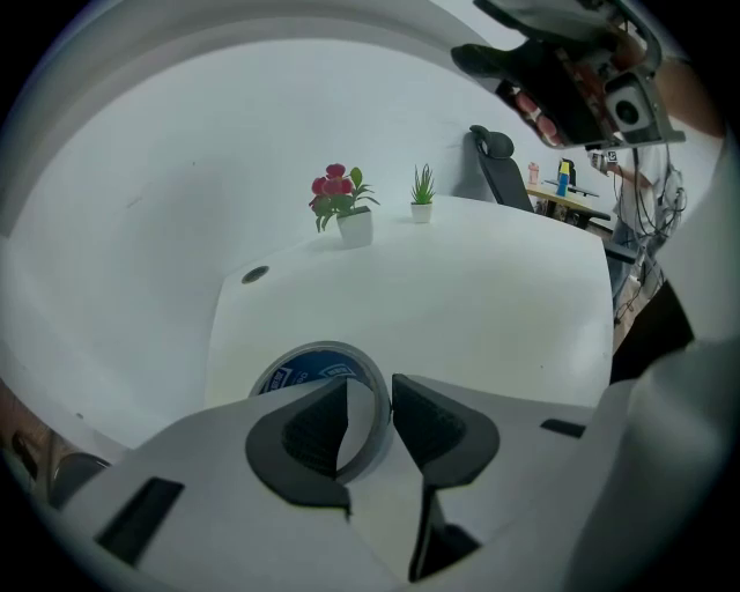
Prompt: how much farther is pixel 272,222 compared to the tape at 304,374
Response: 28.4 centimeters

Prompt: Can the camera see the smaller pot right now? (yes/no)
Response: Yes

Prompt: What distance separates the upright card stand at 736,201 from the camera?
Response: No upright card stand in view, so I can't say.

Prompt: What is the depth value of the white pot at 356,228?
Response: 31.6 centimeters

